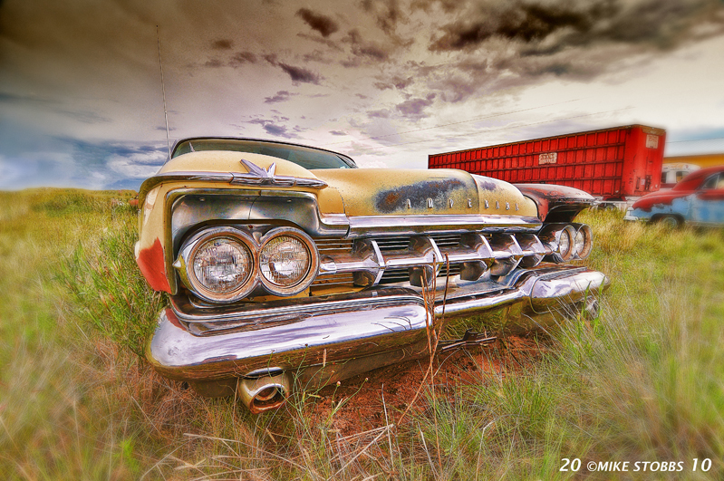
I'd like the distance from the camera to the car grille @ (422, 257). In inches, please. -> 71.0
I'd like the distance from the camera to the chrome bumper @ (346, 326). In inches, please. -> 56.7
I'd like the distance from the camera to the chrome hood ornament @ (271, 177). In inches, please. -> 54.2
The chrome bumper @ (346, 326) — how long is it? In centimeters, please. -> 174.0
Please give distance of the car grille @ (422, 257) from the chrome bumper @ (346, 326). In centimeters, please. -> 55.5
